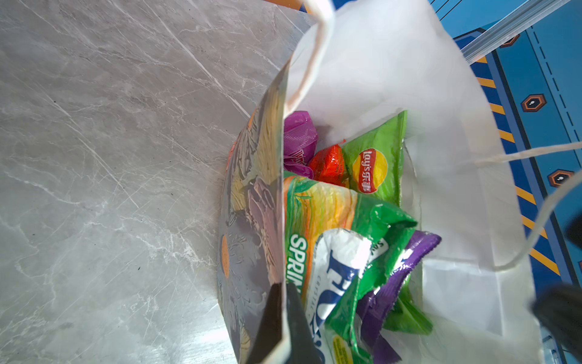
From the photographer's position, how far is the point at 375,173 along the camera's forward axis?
0.593 ft

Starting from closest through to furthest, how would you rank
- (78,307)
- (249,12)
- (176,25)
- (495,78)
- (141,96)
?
(78,307) < (141,96) < (176,25) < (249,12) < (495,78)

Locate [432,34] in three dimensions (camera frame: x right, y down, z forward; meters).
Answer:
(0.094, -0.086, 0.130)

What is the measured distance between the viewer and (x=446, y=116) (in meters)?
0.15

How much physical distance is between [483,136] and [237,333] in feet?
0.71

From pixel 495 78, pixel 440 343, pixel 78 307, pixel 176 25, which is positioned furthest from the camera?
pixel 495 78

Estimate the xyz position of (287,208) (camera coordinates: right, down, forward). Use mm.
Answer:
(1, 18, 130)

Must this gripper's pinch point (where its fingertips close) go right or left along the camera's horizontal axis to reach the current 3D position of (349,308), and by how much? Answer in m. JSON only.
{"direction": "right", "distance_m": 0.036}

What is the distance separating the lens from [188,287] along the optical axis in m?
0.29

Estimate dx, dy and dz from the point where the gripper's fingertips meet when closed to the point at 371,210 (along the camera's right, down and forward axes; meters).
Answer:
(0.044, -0.036, 0.008)

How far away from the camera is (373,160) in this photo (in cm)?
18.5

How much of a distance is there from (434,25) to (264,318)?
0.18 metres

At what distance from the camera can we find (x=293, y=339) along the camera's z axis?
2.51 inches

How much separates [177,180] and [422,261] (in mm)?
317

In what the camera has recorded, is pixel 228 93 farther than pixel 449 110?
Yes

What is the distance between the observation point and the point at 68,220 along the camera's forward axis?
26.0 cm

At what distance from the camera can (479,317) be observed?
0.425 ft

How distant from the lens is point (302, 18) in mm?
477

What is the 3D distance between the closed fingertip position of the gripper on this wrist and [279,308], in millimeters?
19

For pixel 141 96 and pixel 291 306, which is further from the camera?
pixel 141 96

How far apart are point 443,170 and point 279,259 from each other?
0.492 ft

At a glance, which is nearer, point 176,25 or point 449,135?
point 449,135

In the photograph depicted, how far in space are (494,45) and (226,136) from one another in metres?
0.84

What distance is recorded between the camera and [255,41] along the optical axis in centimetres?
41.7

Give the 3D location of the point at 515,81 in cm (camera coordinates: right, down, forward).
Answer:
(65.8, -25.7, 58.0)

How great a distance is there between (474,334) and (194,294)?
0.984 ft

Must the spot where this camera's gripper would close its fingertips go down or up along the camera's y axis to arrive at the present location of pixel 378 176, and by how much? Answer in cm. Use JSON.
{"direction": "up", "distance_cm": 5.3}
